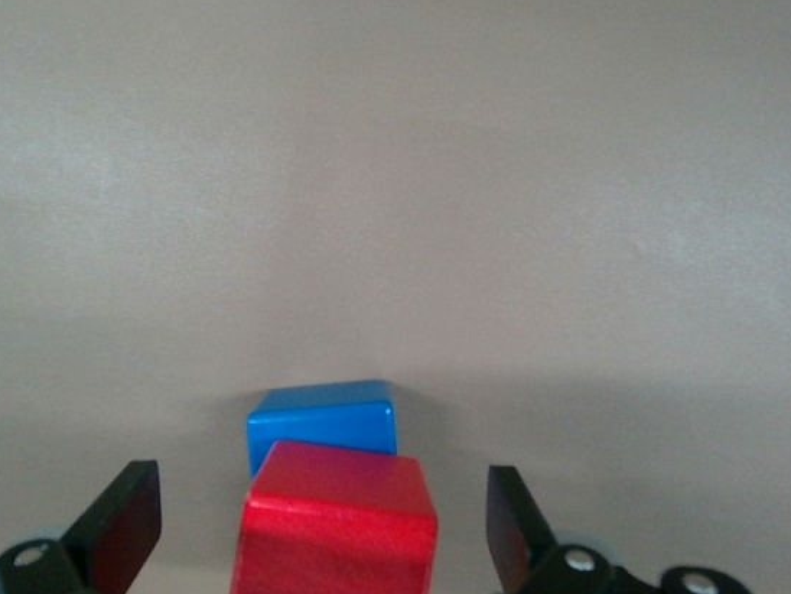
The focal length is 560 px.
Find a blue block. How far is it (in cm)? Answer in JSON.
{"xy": [324, 424], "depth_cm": 18.6}
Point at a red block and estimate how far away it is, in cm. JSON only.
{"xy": [332, 541], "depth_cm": 13.1}
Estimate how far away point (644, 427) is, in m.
0.23
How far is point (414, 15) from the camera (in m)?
0.23
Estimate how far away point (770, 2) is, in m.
0.24
